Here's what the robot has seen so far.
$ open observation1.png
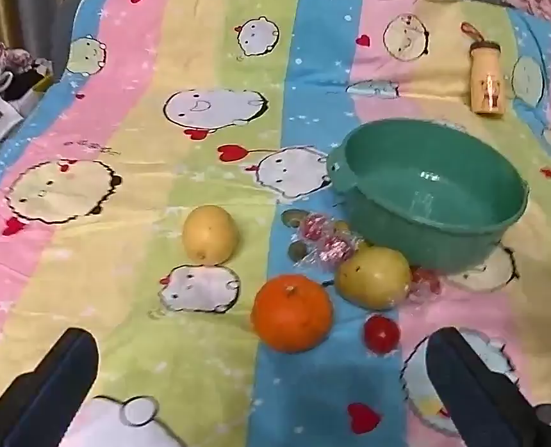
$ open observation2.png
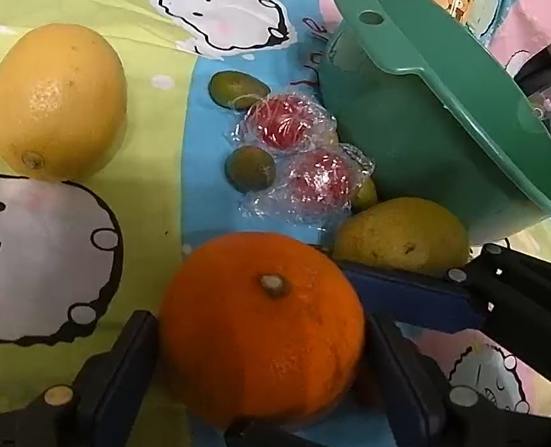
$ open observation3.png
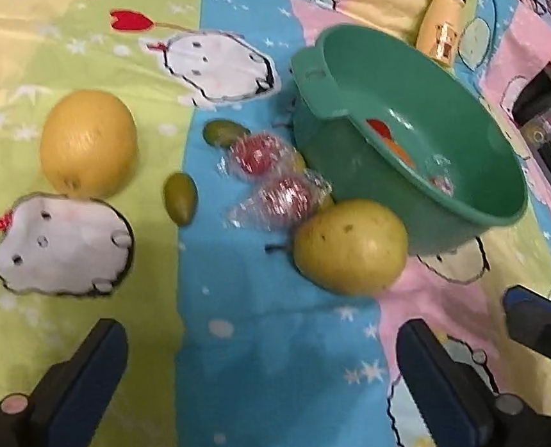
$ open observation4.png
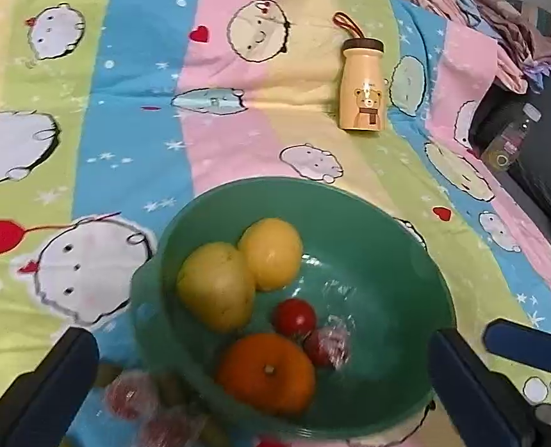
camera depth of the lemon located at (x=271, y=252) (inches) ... 12
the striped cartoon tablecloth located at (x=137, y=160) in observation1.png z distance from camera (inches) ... 19
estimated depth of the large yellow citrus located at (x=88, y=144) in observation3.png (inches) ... 6
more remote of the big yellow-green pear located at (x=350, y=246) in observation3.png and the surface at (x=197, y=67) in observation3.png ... surface at (x=197, y=67) in observation3.png
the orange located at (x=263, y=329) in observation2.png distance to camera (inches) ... 4
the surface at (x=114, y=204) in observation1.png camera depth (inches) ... 16
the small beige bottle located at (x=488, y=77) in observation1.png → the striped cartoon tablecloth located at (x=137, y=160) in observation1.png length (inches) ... 24
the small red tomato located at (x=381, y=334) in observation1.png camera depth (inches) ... 11
